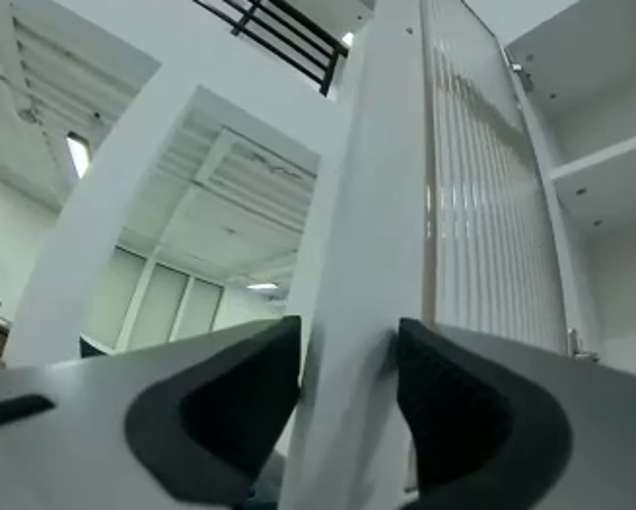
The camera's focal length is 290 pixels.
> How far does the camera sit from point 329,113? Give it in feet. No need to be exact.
Approx. 6 feet
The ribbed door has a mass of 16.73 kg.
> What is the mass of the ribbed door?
16.73 kg
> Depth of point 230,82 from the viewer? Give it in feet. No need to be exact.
Approx. 4 feet
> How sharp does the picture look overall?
It looks rather soft and slightly blurry, with little fine detail.
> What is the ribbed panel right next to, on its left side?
A white upright panel
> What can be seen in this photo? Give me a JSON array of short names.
["gripper fingers", "white cabinet frame", "ribbed translucent door", "shelves", "black railing", "ceiling lights", "tall wall panels", "white ceiling"]
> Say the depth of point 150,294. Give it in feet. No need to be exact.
Approx. 19 feet
